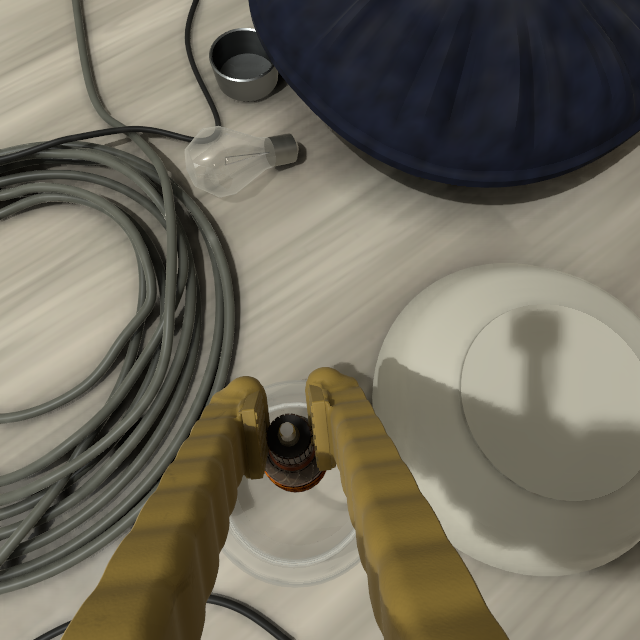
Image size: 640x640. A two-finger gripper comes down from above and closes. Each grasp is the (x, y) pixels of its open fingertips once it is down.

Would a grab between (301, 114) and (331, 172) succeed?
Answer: No

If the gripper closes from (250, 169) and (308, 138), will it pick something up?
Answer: Yes

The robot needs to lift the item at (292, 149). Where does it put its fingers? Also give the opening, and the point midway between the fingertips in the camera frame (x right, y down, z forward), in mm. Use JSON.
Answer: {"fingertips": [[249, 158], [310, 153]], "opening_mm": 57, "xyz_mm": [-38, -155, 418]}

